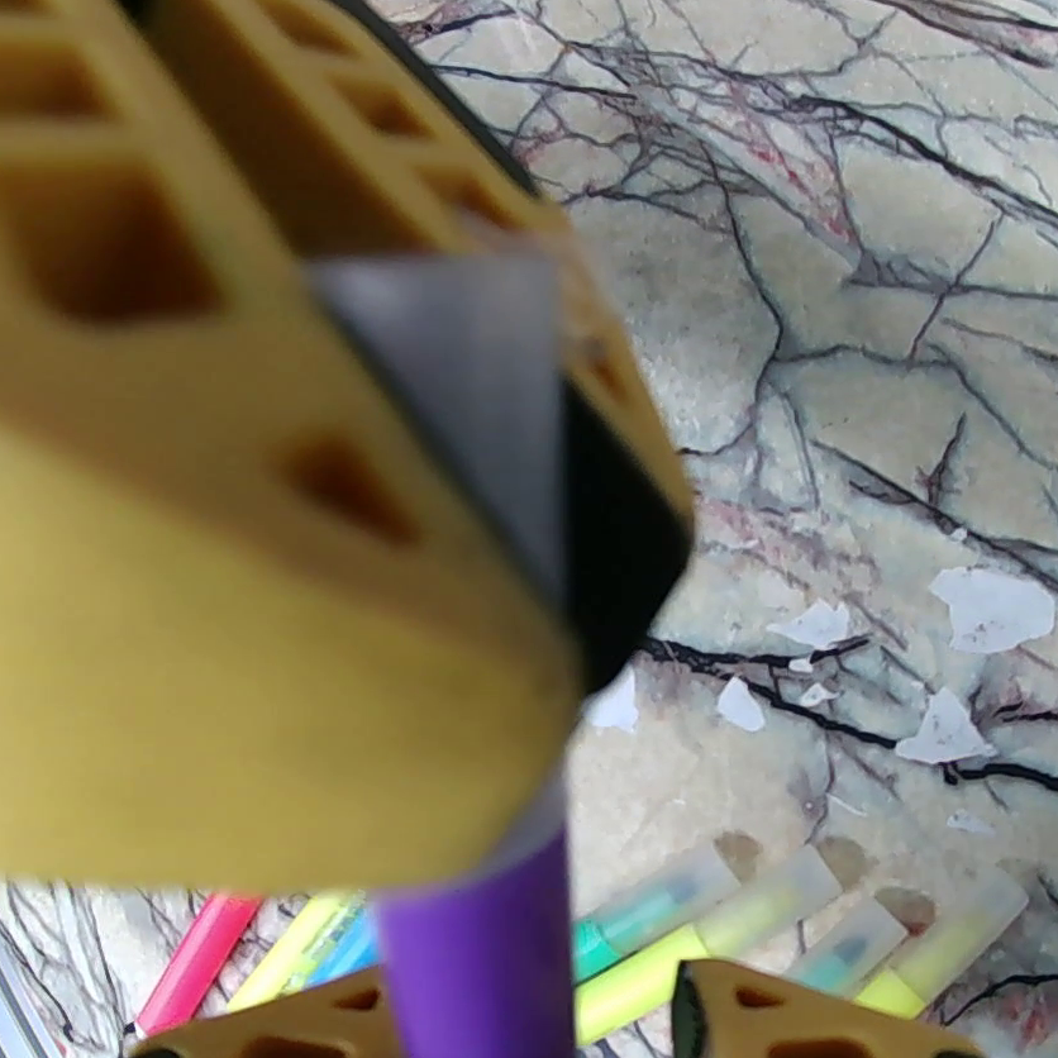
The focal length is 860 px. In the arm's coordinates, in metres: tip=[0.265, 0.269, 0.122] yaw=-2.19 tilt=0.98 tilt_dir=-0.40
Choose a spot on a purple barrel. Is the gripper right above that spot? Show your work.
Purple barrel: pixel (477, 995)
Spot straight below the gripper: (579, 933)
Gap right in the image ≈ 0.003 m
Gap up in the image ≈ -0.004 m
Image right, in the arm's axes = (cos(yaw), sin(yaw)) = (cos(-2.19), sin(-2.19)) = (-0.580, -0.814)
Image up, in the arm's axes = (-sin(yaw), cos(yaw)) = (0.814, -0.580)
Move = gap right * image right + gap up * image up = 0.003 * (-0.580, -0.814) + (-0.004) * (0.814, -0.580) = (-0.005, 0.000) m
Goal = tip + move = (0.265, 0.269) + (-0.005, 0.000) = (0.260, 0.269) m
Length of the move = sqrt((-0.005)^2 + 0.000^2) = 0.005 m
Lined up (within 0.02 m)? 0.005 < 0.02, so yes
